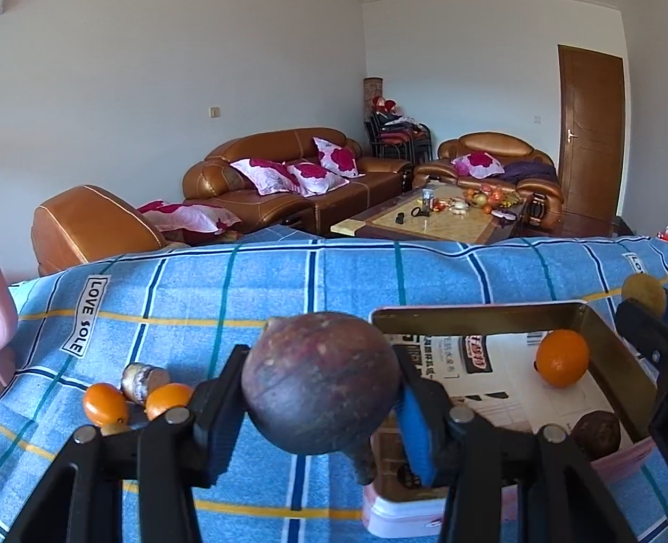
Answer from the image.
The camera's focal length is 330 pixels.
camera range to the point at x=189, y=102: 2.12 metres
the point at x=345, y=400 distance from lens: 0.08 metres
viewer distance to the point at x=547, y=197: 2.52 metres
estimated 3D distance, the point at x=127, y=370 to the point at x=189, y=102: 2.56 metres
